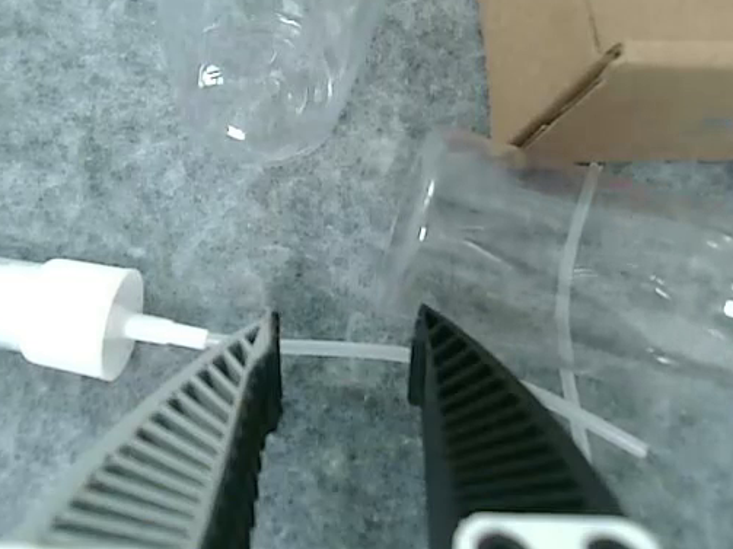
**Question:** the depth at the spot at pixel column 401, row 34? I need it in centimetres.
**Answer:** 18.7 centimetres

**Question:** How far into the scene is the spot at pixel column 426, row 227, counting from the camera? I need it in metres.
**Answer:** 0.173 metres

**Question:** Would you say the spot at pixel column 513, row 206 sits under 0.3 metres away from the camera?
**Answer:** yes

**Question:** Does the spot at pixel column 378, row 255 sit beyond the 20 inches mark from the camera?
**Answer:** no

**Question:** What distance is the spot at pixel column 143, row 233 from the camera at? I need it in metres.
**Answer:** 0.169 metres

